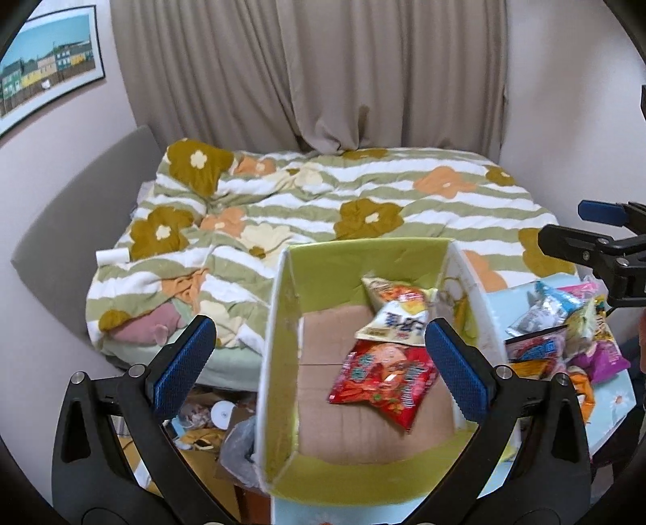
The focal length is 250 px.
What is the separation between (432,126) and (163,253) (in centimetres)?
145.6

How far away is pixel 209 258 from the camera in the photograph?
70.3 centimetres

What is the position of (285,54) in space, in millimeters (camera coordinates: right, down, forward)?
(-164, -865, 853)

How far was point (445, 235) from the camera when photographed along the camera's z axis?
2.480 ft

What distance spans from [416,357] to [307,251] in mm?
197

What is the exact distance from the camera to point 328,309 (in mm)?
390

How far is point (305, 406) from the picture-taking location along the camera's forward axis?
0.282m

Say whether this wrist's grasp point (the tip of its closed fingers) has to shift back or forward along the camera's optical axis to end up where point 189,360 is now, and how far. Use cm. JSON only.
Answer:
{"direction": "back", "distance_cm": 5.1}

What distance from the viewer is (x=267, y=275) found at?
66.0 centimetres

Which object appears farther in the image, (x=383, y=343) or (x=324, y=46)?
(x=324, y=46)

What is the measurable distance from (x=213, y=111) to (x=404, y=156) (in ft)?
3.352

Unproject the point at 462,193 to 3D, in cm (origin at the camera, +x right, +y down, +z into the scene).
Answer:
(57.5, -22.6, 88.3)

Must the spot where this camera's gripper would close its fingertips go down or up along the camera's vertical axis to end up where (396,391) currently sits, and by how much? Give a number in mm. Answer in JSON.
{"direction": "down", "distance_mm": 129}

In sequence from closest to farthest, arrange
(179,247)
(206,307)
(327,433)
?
(327,433) < (206,307) < (179,247)

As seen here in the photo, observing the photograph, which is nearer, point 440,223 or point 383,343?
point 383,343

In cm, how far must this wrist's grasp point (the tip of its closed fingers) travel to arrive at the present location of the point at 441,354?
6.6

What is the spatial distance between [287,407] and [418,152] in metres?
1.243

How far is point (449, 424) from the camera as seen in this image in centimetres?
23.6

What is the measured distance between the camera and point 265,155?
4.079ft

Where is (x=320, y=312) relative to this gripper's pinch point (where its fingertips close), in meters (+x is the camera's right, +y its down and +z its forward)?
(-0.002, 0.067, 0.255)

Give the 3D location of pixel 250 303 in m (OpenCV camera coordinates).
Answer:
(-0.178, 0.137, 0.594)

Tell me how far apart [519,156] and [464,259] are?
4.212 feet

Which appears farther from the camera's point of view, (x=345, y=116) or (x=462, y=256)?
(x=345, y=116)

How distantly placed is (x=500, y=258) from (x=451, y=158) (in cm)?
63.8

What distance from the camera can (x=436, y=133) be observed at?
1226 millimetres

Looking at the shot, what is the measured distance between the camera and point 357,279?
0.370m

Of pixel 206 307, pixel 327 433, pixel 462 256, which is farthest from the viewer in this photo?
pixel 206 307
